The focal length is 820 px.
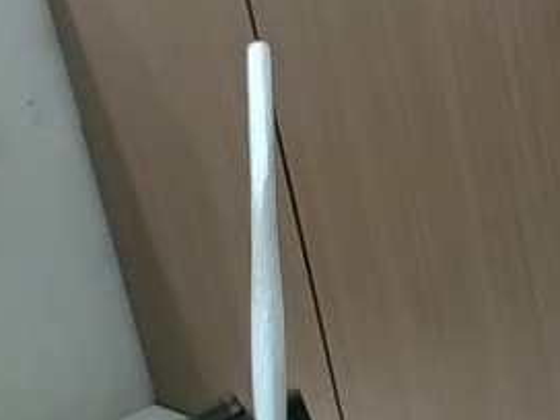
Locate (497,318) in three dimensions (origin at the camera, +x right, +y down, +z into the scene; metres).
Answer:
(0.136, 0.069, 0.518)

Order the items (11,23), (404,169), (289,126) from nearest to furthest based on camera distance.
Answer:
(404,169)
(289,126)
(11,23)

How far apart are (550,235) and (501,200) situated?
3.7 cm

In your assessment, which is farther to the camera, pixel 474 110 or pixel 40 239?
pixel 40 239

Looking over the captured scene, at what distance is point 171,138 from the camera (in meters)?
0.783

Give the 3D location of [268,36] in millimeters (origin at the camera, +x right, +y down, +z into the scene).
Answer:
(-10, -129, 626)

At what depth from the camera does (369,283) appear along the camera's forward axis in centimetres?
60.7

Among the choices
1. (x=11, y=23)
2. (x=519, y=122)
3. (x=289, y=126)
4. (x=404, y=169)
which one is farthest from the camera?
(x=11, y=23)

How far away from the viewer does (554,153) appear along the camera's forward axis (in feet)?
1.502

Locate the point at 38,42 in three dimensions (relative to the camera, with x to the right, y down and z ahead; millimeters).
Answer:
(-271, -186, 911)

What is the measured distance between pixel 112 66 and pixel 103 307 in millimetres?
287

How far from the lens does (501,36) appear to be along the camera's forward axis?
18.36 inches

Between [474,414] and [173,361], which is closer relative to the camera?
[474,414]

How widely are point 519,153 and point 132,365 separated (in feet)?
2.062

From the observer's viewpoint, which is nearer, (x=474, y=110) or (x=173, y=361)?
(x=474, y=110)

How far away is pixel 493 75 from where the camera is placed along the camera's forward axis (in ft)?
1.565

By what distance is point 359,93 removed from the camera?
1.853 feet

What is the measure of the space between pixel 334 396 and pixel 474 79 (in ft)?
1.012

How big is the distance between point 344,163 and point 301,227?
3.29 inches

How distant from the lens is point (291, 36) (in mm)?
606

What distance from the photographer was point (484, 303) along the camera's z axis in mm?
524

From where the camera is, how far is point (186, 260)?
2.705ft

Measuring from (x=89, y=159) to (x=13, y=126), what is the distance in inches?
3.76
